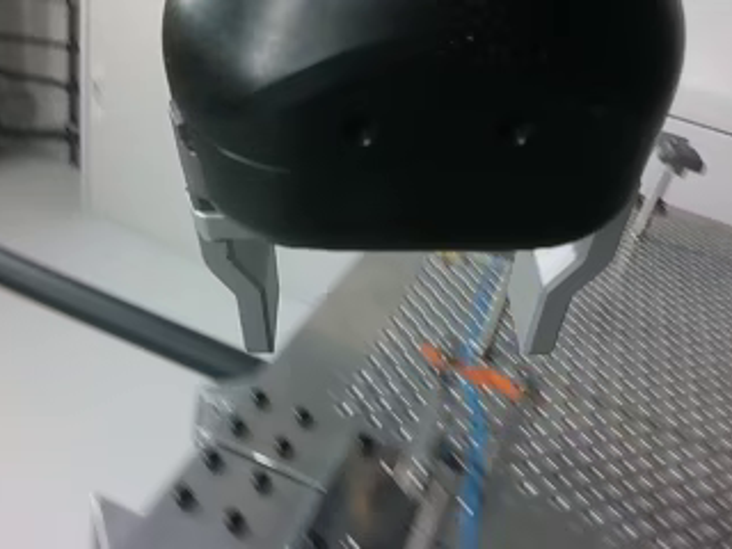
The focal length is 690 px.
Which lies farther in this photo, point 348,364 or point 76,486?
point 76,486

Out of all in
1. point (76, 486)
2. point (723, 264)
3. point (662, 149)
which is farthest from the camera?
point (76, 486)

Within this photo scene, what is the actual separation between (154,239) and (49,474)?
829 mm

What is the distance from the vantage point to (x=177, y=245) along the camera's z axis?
1.894m

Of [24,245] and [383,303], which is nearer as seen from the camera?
[383,303]

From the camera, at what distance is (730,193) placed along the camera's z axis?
4.503ft

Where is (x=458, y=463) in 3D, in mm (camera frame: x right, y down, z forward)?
(57, 117, 430)

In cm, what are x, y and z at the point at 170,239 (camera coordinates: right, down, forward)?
(-53.5, -9.7, 188.9)

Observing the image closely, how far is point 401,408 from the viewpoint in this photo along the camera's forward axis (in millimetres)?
464

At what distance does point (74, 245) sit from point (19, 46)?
26.42 inches

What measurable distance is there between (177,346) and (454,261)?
281 mm

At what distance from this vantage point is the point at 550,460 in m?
0.453

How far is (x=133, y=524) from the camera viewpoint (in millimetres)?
341

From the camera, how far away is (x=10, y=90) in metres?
2.065

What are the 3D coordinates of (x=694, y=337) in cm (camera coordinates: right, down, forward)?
(30.0, 5.8, 64.8)

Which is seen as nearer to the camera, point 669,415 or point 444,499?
point 444,499

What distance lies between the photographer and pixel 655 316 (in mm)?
664

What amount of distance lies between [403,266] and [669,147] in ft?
1.098

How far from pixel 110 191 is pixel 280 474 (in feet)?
5.445

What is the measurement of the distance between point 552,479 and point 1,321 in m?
1.419

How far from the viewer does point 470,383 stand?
0.506 metres

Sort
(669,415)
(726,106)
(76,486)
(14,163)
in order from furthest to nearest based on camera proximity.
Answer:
(14,163), (726,106), (76,486), (669,415)

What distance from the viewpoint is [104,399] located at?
1394mm
